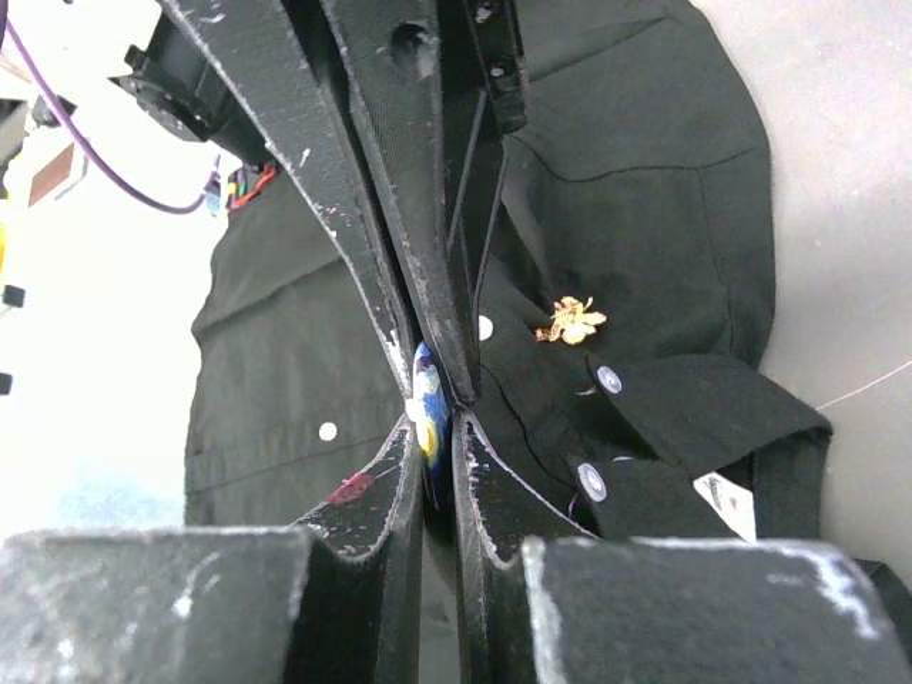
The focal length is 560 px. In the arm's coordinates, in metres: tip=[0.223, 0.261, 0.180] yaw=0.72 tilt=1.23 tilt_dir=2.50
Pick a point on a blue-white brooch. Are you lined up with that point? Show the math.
Blue-white brooch: at (425, 411)
Spot straight below the gripper: (605, 471)
Gap right in the image ≈ 0.011 m (measured in the arm's xy plane; from this camera angle, the point appears left of the landing spot)
Gap up in the image ≈ -0.002 m
Image right, in the arm's axes = (cos(yaw), sin(yaw)) = (cos(0.72), sin(0.72)) = (0.752, 0.659)
Image up, in the arm's axes = (-sin(yaw), cos(yaw)) = (-0.659, 0.752)
Move = gap right × image right + gap up × image up = 0.011 × (0.752, 0.659) + (-0.002) × (-0.659, 0.752) = (0.010, 0.006) m
New position = tip + move = (0.223, 0.261) + (0.010, 0.006) = (0.233, 0.267) m
Distance to move = √(0.010² + 0.006²) = 0.012 m
Lined up (within 0.02 m)? 0.012 < 0.02, so yes
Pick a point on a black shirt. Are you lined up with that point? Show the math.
Black shirt: at (285, 328)
Spot straight below the gripper: (605, 471)
Gap right in the image ≈ -0.239 m
Gap up in the image ≈ 0.118 m
Image right, in the arm's axes = (cos(yaw), sin(yaw)) = (cos(0.72), sin(0.72)) = (0.752, 0.659)
Image up, in the arm's axes = (-sin(yaw), cos(yaw)) = (-0.659, 0.752)
Move = gap right × image right + gap up × image up = -0.239 × (0.752, 0.659) + 0.118 × (-0.659, 0.752) = (-0.257, -0.069) m
New position = tip + move = (0.223, 0.261) + (-0.257, -0.069) = (-0.034, 0.192) m
Distance to move = √((-0.257)² + (-0.069)²) = 0.266 m
Lined up (within 0.02 m)? 0.266 ≥ 0.02, so no
